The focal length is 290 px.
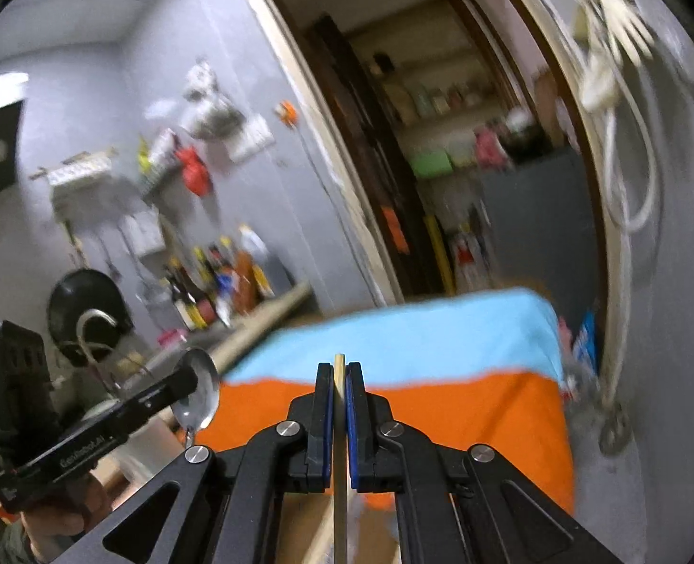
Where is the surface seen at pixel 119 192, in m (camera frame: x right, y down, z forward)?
(-0.882, -0.367, 0.848)

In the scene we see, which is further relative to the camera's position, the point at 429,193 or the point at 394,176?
the point at 429,193

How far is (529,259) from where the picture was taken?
968mm

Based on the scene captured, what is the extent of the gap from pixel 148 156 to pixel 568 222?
1.604 meters

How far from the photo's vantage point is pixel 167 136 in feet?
2.720

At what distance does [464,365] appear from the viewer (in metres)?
0.305

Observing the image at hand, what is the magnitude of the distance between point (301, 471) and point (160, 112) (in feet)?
4.279

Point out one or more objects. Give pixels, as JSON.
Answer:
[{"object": "pale wooden chopstick", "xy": [340, 453]}]

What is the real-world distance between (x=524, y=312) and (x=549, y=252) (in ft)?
2.706

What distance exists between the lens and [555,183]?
81.9cm

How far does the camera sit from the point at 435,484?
0.055m

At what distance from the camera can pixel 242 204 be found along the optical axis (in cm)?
89.8

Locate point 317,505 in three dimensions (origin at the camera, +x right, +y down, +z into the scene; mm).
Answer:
(-24, 198, 204)

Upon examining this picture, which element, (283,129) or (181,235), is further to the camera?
(181,235)

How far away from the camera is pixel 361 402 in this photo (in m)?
0.094

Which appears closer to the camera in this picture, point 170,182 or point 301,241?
point 301,241

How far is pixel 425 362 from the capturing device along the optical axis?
0.340 metres

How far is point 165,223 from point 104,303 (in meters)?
0.420
